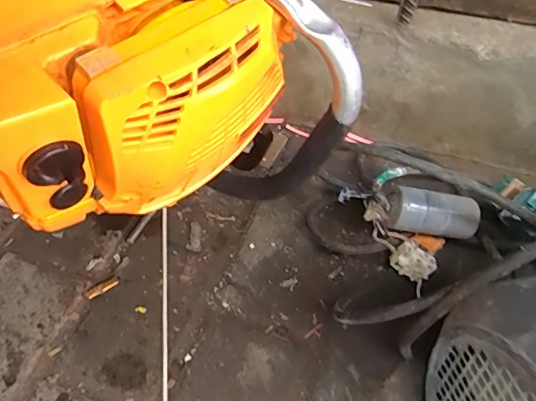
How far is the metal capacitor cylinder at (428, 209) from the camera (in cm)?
52.4
